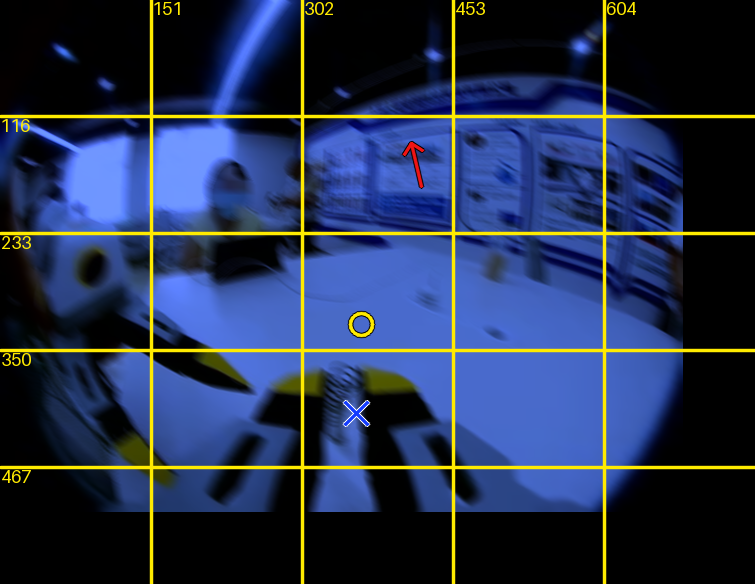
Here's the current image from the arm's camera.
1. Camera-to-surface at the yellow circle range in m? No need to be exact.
Depth: 0.4 metres.
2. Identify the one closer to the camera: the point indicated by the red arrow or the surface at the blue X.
Closer: the surface at the blue X
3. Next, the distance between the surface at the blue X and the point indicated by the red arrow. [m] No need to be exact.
Roughly 2.7 metres.
